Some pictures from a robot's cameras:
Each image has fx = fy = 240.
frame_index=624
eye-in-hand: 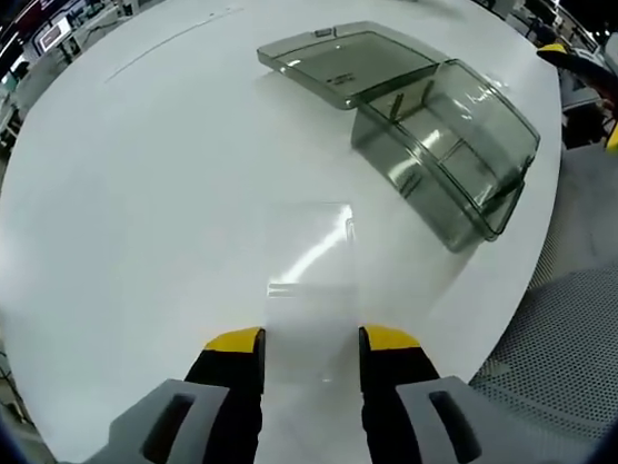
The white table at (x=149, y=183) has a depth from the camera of 15cm.
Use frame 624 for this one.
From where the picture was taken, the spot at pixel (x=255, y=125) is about 17cm away.
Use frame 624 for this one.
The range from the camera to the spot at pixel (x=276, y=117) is 17cm.
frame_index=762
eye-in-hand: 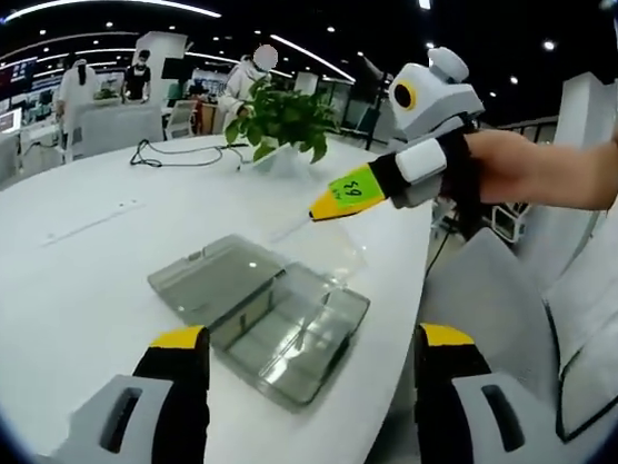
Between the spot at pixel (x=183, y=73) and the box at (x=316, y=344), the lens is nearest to the box at (x=316, y=344).
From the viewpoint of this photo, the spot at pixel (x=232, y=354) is 22cm away.
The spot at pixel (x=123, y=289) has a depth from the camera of 24cm.
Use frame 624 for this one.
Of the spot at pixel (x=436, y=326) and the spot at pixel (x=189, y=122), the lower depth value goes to the spot at pixel (x=436, y=326).
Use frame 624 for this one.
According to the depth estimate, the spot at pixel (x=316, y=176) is 16cm from the camera.
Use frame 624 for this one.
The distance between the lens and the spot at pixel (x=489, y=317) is 13cm.
